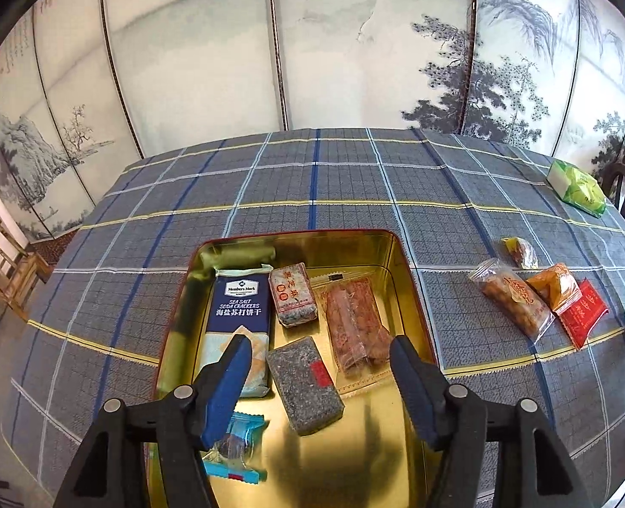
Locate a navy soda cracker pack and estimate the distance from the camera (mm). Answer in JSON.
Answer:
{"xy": [238, 309], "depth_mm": 209}

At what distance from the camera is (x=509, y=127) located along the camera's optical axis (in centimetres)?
58.8

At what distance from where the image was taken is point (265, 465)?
0.449 feet

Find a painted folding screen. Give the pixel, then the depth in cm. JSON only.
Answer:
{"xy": [323, 53], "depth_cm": 51.3}

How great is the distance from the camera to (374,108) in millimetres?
616

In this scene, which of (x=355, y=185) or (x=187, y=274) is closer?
(x=187, y=274)

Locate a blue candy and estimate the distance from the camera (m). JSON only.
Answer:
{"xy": [238, 446], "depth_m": 0.128}

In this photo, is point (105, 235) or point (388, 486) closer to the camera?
point (388, 486)

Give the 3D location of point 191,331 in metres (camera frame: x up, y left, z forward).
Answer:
(-0.063, 0.102, 0.197)

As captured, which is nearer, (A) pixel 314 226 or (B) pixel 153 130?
(A) pixel 314 226

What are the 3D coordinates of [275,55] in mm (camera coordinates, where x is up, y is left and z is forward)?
(500, 96, 517)

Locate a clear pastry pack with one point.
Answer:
(513, 298)

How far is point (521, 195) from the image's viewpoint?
0.335 m

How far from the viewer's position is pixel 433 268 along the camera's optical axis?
0.810ft

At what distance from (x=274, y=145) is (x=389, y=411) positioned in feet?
1.556

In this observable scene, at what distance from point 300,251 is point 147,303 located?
7.00 inches

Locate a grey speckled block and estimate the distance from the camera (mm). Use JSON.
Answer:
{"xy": [303, 385], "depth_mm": 155}

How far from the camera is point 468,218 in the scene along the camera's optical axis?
297 millimetres

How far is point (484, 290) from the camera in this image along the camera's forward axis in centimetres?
21.7

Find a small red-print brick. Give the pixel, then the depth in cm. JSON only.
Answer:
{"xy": [292, 299], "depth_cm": 20.5}

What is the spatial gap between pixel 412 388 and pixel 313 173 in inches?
13.91

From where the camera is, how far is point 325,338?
20.6 centimetres

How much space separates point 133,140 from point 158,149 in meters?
0.107
